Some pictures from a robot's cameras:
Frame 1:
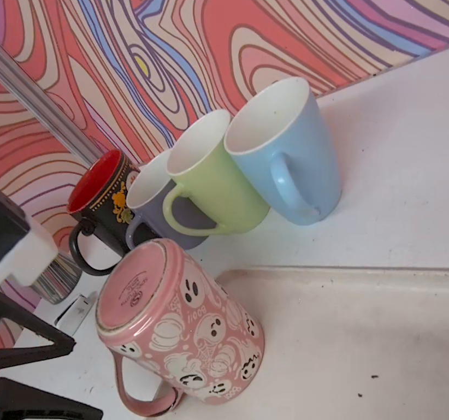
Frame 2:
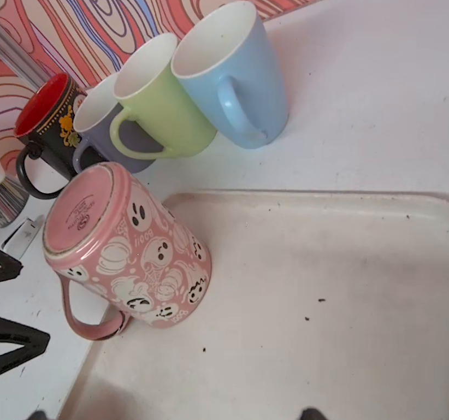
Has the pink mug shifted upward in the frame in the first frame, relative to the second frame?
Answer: No
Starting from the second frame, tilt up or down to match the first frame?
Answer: Up
